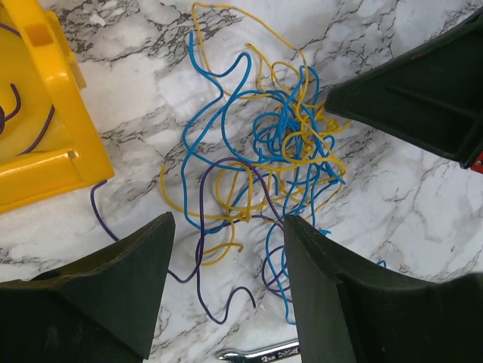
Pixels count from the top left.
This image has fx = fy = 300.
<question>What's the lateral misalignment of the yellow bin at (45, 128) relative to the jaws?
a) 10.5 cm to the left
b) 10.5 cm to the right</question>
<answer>a) 10.5 cm to the left</answer>
